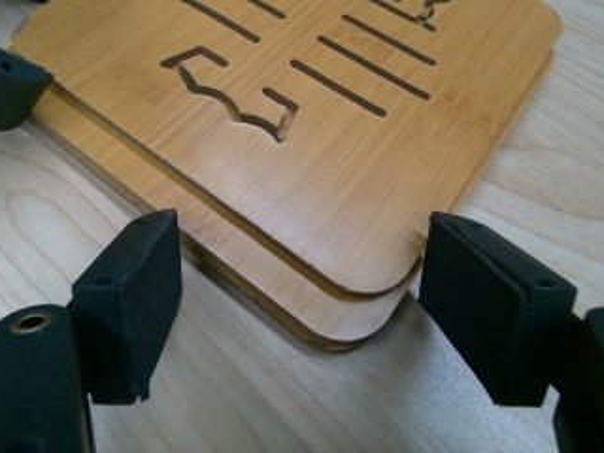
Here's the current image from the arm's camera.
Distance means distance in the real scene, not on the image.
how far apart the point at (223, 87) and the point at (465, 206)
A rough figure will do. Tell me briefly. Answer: approx 8 cm
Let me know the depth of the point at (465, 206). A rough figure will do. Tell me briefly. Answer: It's about 13 cm away.
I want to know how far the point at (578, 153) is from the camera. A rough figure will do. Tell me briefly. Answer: Estimated at 14 cm.
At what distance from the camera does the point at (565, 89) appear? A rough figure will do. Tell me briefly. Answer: About 15 cm from the camera.
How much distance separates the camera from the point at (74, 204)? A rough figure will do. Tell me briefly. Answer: Roughly 11 cm.
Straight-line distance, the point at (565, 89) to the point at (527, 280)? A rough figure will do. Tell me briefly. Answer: ~12 cm
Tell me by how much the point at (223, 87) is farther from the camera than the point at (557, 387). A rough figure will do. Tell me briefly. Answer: 5 cm, approximately.
